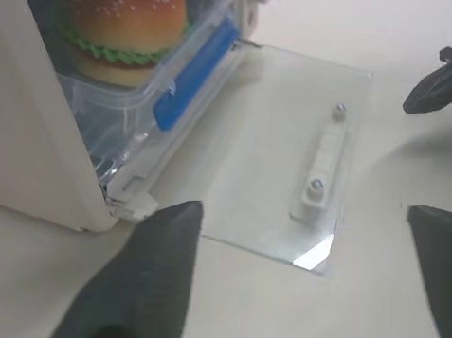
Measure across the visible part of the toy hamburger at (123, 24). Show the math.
Physical span ≈ 7.7 cm
Edges: (62, 24), (186, 24)
Span in the image = 186 - 62 = 124 px
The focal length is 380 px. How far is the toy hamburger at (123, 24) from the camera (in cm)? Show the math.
Distance = focal length * physical span / span in the image = 380 * 7.7 / 124 = 23.6 cm
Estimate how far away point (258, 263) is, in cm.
25.4
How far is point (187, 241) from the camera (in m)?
0.088
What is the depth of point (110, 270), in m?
0.067
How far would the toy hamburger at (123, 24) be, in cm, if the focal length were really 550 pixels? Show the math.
Distance = focal length * physical span / span in the image = 550 * 7.7 / 124 = 34.2 cm
